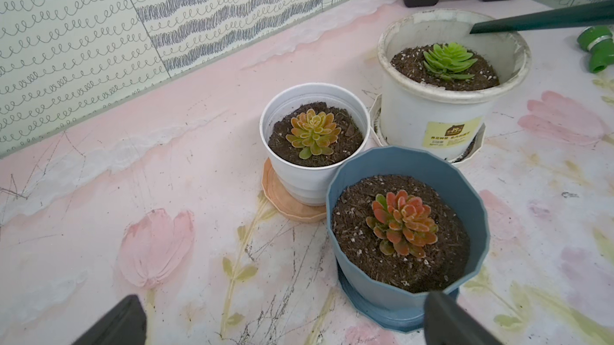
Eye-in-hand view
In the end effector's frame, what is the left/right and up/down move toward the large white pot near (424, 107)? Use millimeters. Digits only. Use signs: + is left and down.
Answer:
[-164, 32]
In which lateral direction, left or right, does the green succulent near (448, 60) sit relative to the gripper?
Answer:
right
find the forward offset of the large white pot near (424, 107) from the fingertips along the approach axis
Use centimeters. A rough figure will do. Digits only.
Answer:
26
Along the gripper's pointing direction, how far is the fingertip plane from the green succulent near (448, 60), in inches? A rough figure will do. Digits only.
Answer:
12
